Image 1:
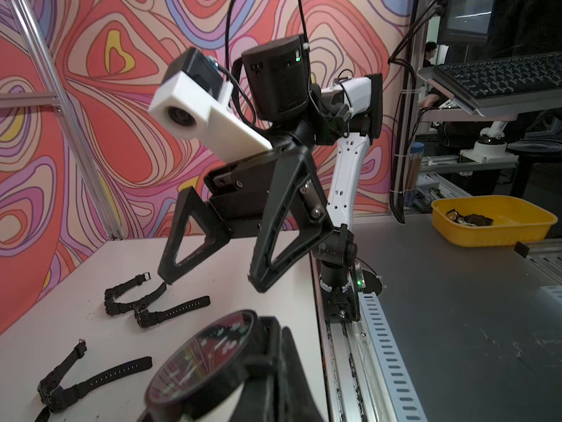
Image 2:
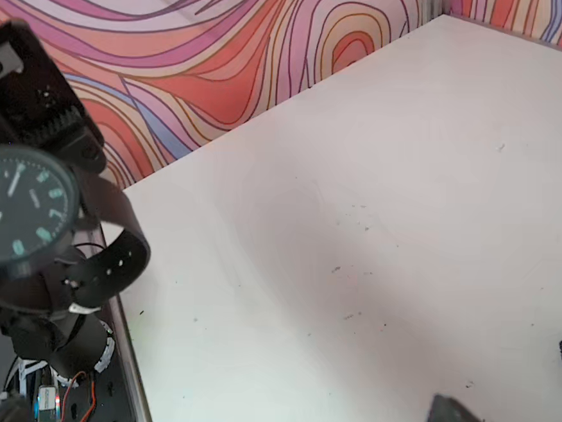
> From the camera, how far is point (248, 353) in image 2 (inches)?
Roughly 17.8 inches from the viewpoint.
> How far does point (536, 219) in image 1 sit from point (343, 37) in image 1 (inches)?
About 25.7 inches apart.
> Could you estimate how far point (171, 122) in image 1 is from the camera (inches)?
6.1 inches from the camera.
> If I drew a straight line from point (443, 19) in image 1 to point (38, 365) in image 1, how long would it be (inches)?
Roughly 38.5 inches in a straight line.
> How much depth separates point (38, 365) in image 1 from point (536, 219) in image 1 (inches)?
Approximately 7.3 inches.
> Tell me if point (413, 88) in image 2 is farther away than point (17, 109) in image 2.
Yes
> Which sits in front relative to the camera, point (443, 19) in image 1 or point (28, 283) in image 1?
That would be point (443, 19) in image 1.
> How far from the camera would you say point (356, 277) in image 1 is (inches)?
Point (356, 277) in image 1 sits about 21.7 inches away.
